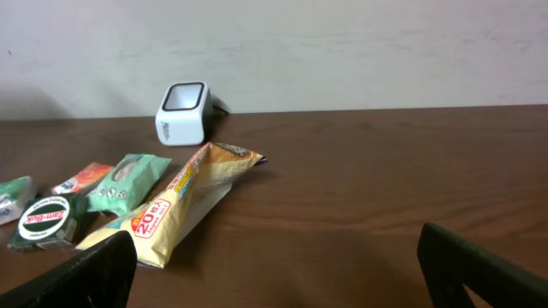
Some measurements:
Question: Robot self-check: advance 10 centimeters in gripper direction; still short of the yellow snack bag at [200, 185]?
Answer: yes

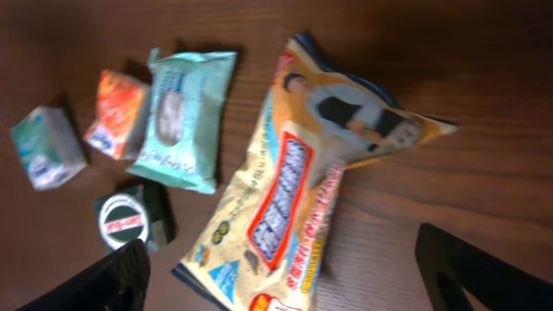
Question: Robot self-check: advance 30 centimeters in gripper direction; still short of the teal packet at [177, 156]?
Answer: no

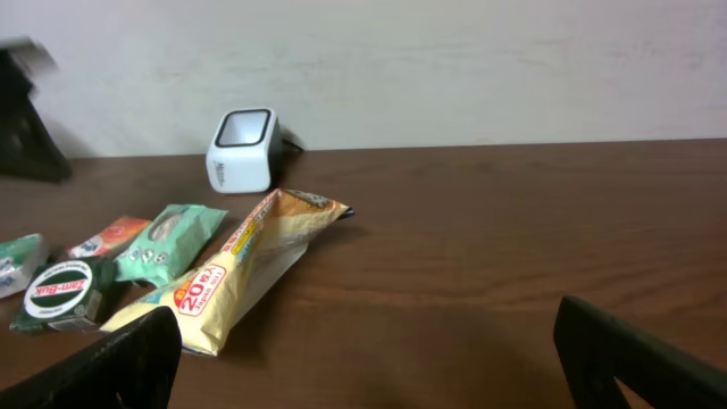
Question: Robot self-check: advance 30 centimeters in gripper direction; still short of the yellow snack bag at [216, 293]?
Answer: no

